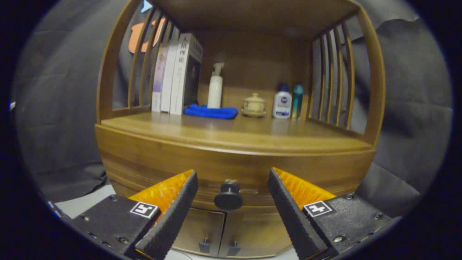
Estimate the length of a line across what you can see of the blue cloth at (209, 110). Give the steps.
True size ≈ 15.8 cm
Edges: (185, 109), (237, 113)
Apparent size = √((237 - 185)² + (113 - 109)²) = 52 px
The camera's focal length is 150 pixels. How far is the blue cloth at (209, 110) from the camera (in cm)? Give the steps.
Depth = focal length × true size / apparent size = 150 × 15.8 / 52 = 45.6 cm
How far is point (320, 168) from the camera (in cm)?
19.4
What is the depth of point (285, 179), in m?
0.125
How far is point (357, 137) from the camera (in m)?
0.254
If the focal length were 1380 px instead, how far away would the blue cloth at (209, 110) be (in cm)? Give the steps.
Depth = focal length × true size / apparent size = 1380 × 15.8 / 52 = 419.3 cm
